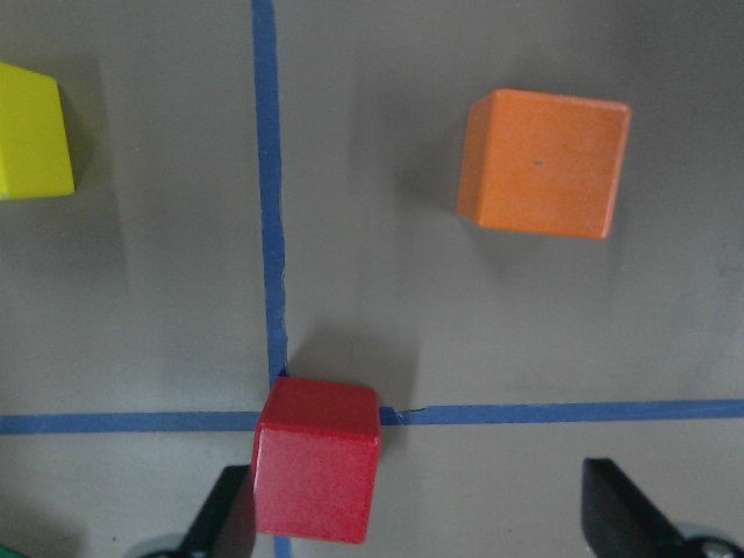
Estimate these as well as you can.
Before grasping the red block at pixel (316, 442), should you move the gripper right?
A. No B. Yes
A. No
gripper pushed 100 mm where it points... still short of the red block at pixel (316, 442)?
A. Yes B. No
B. No
